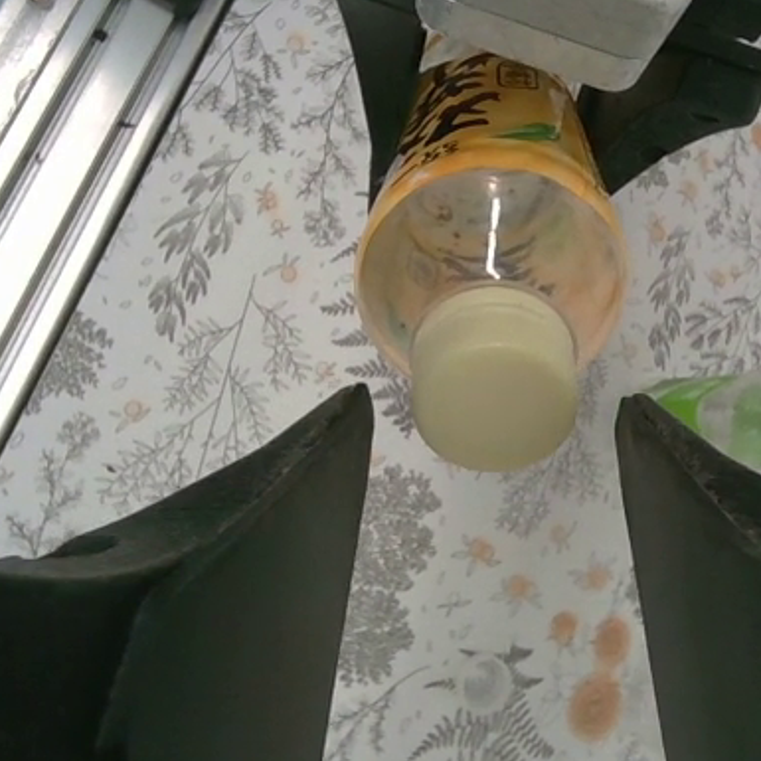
How far ahead along the tool axis is the white cap near (481,680) from the TCP?

4.8 centimetres ahead.

How far ahead along the tool axis is the green-tinted bottle near (734,422) from the TCP?

14.6 centimetres ahead.

How far ahead along the tool axis is the aluminium rail near (44,137) from the TCP?

23.5 centimetres ahead.

For alignment with the aluminium rail near (44,137), is a rightward move of the end effector required?

nope

How far is the pale yellow cap near (493,380) from where the picture was taken?

It's roughly 15.0 centimetres from the lens.

